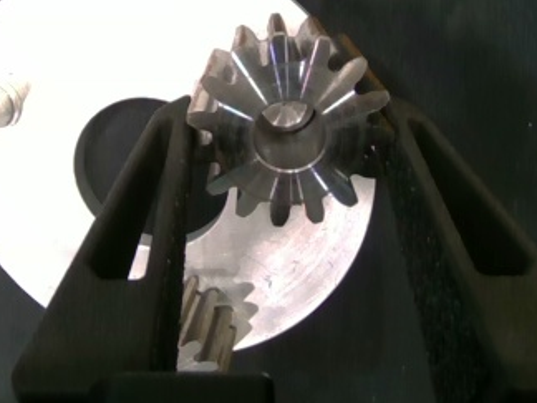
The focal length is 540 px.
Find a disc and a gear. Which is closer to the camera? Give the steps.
Disc: at (111, 24), depth: about 15.1 cm
Gear: at (280, 111), depth: about 10.8 cm
Compare the depths: 10.8 < 15.1
Closer: gear
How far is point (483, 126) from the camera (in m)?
0.15
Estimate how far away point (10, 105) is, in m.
0.16
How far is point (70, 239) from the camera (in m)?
0.18
